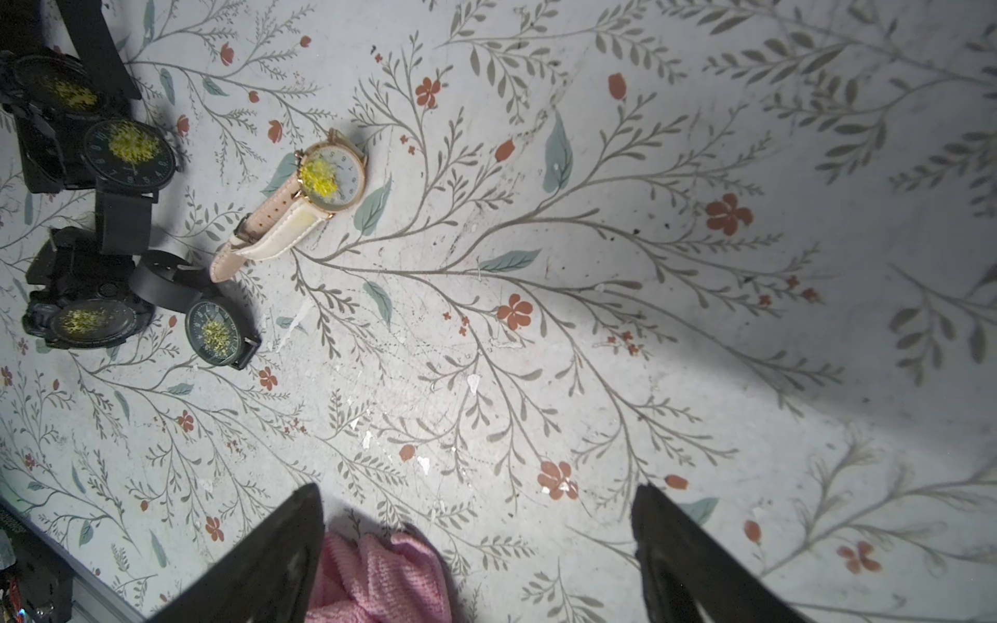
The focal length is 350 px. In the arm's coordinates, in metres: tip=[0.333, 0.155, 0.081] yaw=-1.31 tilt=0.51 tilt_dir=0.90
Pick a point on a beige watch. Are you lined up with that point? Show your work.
Beige watch: pixel (323, 189)
Spot straight below the gripper: (534, 411)
Gap right in the image ≈ -0.100 m
Gap up in the image ≈ 0.098 m
Image right, in the arm's axes = (cos(yaw), sin(yaw)) = (cos(-1.31), sin(-1.31)) = (0.258, -0.966)
Image up, in the arm's axes = (-sin(yaw), cos(yaw)) = (0.966, 0.258)
Move = gap right × image right + gap up × image up = -0.100 × (0.258, -0.966) + 0.098 × (0.966, 0.258) = (0.069, 0.122) m
Goal = tip + move = (0.333, 0.155) + (0.069, 0.122) = (0.402, 0.277) m
Length of the move = √(0.069² + 0.122²) = 0.140 m
Lined up (within 0.02 m)? 0.140 ≥ 0.02, so no
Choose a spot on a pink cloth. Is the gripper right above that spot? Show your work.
Pink cloth: pixel (375, 585)
Spot straight below the gripper: (534, 411)
Gap right in the image ≈ -0.075 m
Gap up in the image ≈ -0.087 m
Image right, in the arm's axes = (cos(yaw), sin(yaw)) = (cos(-1.31), sin(-1.31)) = (0.258, -0.966)
Image up, in the arm's axes = (-sin(yaw), cos(yaw)) = (0.966, 0.258)
Move = gap right × image right + gap up × image up = -0.075 × (0.258, -0.966) + (-0.087) × (0.966, 0.258) = (-0.103, 0.050) m
Goal = tip + move = (0.333, 0.155) + (-0.103, 0.050) = (0.230, 0.205) m
Length of the move = √((-0.103)² + 0.050²) = 0.114 m
Lined up (within 0.02 m)? 0.114 ≥ 0.02, so no
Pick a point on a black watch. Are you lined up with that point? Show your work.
Black watch: pixel (167, 282)
Spot straight below the gripper: (534, 411)
Gap right in the image ≈ -0.211 m
Gap up in the image ≈ 0.055 m
Image right, in the arm's axes = (cos(yaw), sin(yaw)) = (cos(-1.31), sin(-1.31)) = (0.258, -0.966)
Image up, in the arm's axes = (-sin(yaw), cos(yaw)) = (0.966, 0.258)
Move = gap right × image right + gap up × image up = -0.211 × (0.258, -0.966) + 0.055 × (0.966, 0.258) = (-0.001, 0.218) m
Goal = tip + move = (0.333, 0.155) + (-0.001, 0.218) = (0.332, 0.373) m
Length of the move = √((-0.001)² + 0.218²) = 0.218 m
Lined up (within 0.02 m)? 0.218 ≥ 0.02, so no
